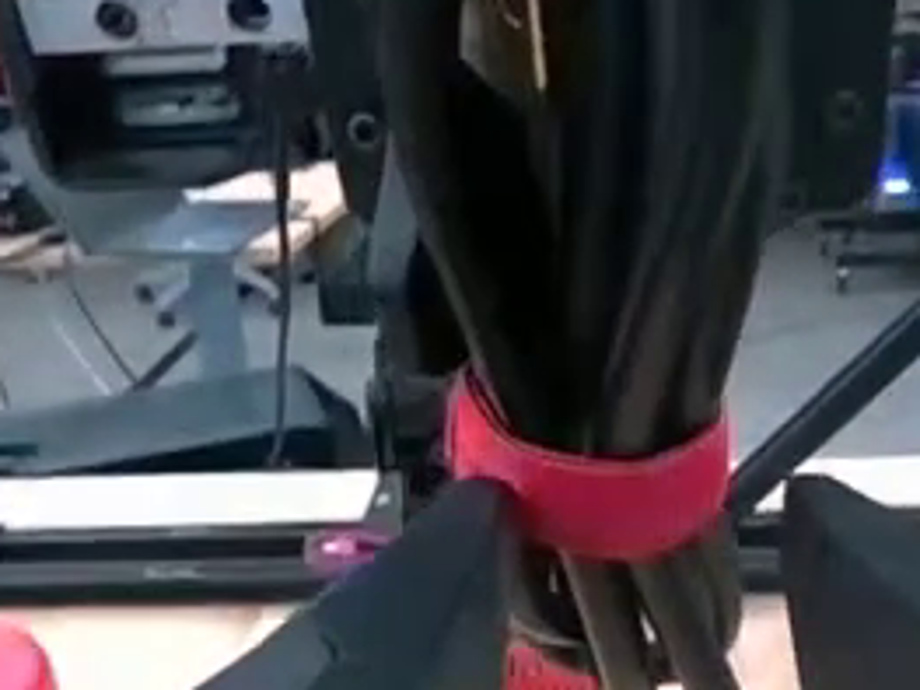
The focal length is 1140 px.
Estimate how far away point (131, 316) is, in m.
3.54
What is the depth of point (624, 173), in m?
0.09
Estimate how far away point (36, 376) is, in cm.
305.6
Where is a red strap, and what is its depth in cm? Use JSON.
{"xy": [617, 513], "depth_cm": 10.4}
